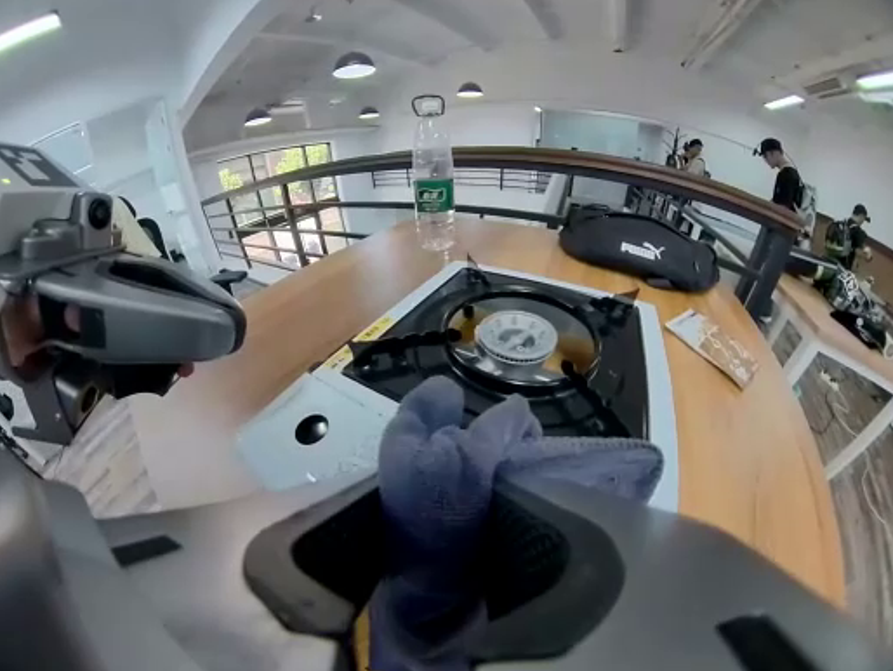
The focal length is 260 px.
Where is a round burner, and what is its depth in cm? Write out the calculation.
Position in the image: (516, 339)
Opposite edges: (476, 338), (556, 338)
Size in the image = 556 − 476 = 80 px
Real size ≈ 6.8 cm
Distance = focal length × real size / size in the image = 260 × 6.8 / 80 = 22.1 cm
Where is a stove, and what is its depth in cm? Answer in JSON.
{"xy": [577, 352], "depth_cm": 19.4}
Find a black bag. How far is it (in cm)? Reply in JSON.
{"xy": [647, 249], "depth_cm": 44.2}
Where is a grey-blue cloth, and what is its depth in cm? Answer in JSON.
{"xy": [438, 471], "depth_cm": 7.4}
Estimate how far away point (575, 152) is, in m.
0.676
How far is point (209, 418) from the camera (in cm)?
24.3
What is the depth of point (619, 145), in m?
3.916
